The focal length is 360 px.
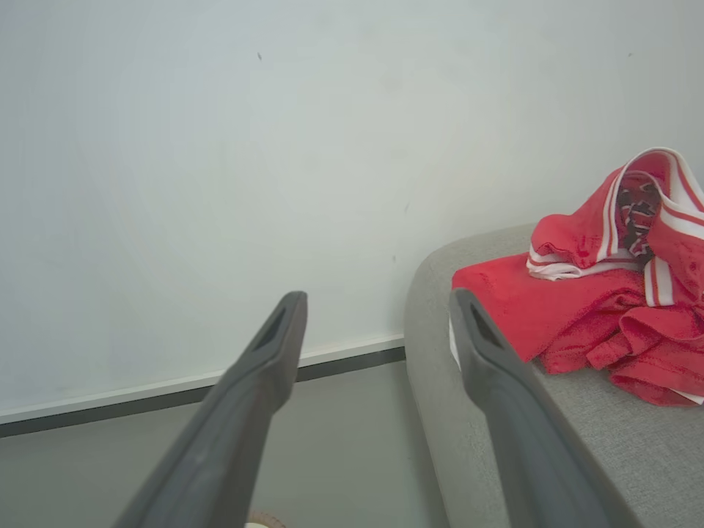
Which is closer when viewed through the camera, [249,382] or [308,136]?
[249,382]

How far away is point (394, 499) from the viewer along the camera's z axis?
1.730ft

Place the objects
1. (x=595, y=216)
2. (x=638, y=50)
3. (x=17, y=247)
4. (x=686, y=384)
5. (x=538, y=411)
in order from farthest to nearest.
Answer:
(x=17, y=247)
(x=638, y=50)
(x=595, y=216)
(x=686, y=384)
(x=538, y=411)

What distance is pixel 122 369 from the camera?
2.388ft

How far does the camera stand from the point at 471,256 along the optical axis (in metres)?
0.481

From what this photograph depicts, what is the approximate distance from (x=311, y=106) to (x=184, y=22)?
0.184 meters

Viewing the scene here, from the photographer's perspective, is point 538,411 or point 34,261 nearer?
point 538,411

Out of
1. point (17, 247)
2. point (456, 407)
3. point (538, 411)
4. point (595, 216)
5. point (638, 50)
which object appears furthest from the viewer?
point (17, 247)

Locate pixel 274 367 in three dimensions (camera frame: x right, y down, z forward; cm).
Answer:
(-2.0, 2.6, 9.2)

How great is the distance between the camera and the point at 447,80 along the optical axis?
54.3 centimetres

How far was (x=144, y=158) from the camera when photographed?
56.8 centimetres

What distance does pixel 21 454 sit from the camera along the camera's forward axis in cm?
70.2

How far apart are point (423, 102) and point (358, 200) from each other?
18.1 cm

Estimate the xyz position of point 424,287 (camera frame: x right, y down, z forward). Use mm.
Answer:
(103, 34, 498)

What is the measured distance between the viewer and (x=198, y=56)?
1.700 ft

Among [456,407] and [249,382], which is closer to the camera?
[249,382]

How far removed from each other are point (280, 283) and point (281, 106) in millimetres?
293

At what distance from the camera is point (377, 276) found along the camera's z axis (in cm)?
68.2

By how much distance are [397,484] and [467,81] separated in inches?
25.23

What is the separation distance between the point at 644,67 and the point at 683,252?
47.8 centimetres

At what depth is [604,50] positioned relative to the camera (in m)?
0.515

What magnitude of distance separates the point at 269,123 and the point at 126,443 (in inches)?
25.54

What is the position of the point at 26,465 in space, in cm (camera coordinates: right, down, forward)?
(-61.3, 37.8, 67.8)
